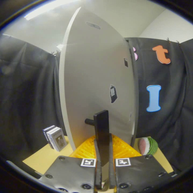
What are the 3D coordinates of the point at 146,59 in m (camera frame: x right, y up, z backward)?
(0.493, 0.449, -0.717)

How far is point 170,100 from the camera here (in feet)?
2.159

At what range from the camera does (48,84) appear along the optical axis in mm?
946

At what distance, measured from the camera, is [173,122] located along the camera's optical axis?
667 mm

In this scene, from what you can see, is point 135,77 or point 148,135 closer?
point 135,77

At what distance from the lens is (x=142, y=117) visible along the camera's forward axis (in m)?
0.792

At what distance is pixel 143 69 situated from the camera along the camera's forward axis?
2.436ft

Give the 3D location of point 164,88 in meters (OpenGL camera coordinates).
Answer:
(0.661, 0.096, -0.681)

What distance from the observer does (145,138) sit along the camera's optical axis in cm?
61.9

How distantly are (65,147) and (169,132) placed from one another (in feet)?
3.954

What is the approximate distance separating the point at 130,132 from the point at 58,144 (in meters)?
0.645

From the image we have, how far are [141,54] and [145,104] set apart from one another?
59.7 centimetres

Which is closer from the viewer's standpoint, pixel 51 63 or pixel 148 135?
pixel 148 135

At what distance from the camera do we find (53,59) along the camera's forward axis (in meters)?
0.992

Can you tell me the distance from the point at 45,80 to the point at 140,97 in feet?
3.487

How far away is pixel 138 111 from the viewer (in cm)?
79.9

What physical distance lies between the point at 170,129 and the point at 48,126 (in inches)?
58.32

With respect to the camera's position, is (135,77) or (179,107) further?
(179,107)

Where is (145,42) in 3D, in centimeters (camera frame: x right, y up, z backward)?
(51.6, 71.0, -68.8)

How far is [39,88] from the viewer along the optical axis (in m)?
0.835

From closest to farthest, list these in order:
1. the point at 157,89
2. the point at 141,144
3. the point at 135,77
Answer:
1. the point at 135,77
2. the point at 141,144
3. the point at 157,89

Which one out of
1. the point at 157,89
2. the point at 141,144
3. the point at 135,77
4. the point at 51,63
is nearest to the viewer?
the point at 135,77

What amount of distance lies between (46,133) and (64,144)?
24.1 cm
